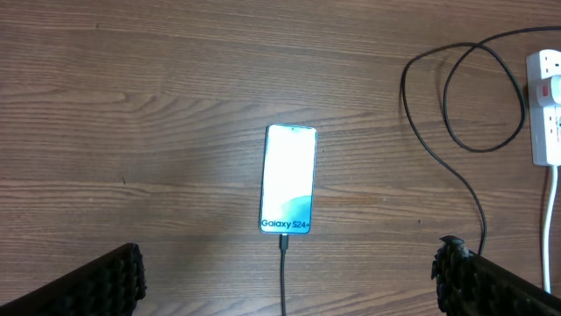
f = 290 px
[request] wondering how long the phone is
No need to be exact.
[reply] At its longest, the phone measures roughly 6 in.
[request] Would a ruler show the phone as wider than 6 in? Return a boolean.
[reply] false
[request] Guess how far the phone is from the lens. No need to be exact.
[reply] From the lens, the phone is about 17 in away.
